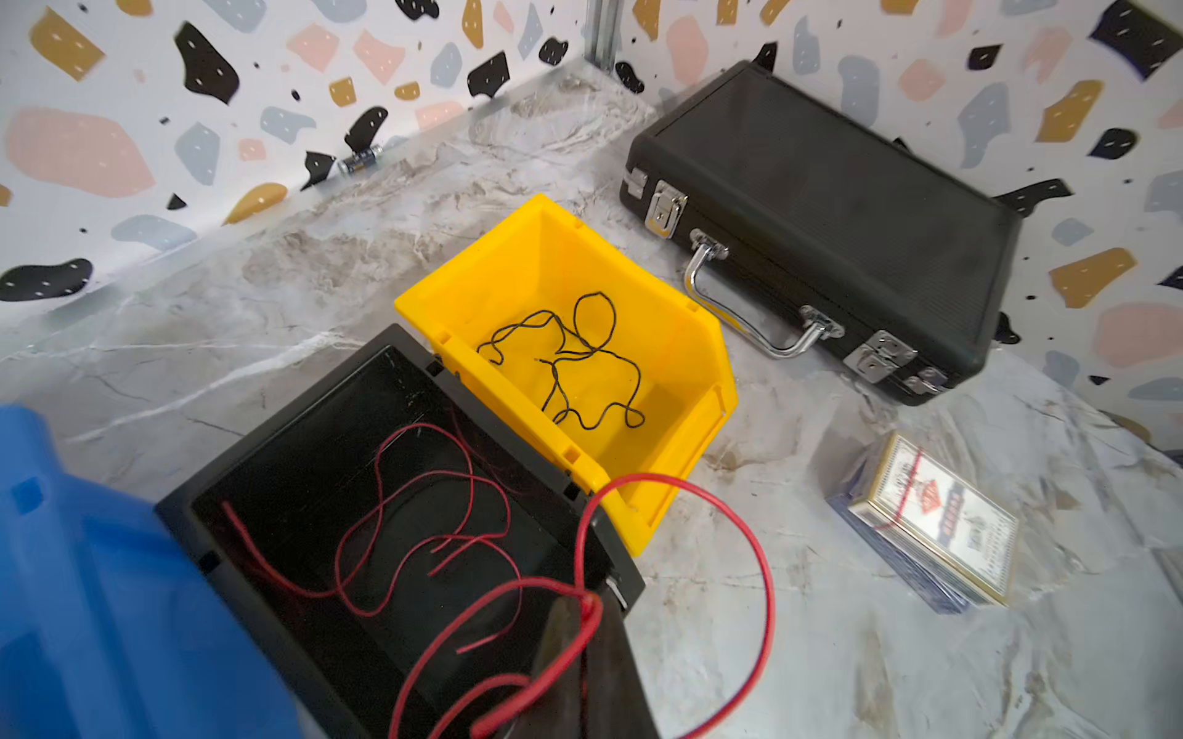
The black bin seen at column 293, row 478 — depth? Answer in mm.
About 209 mm.
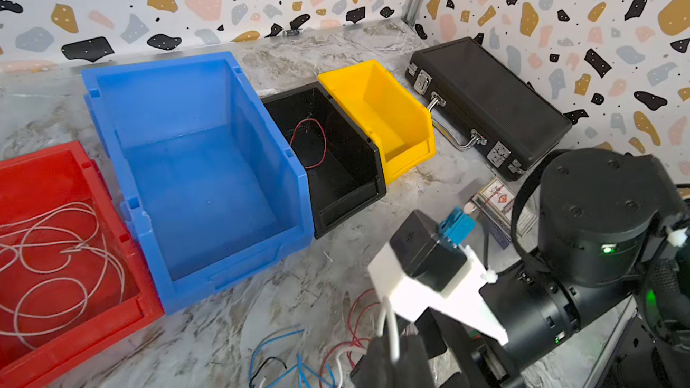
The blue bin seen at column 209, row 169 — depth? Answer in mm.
About 461 mm.
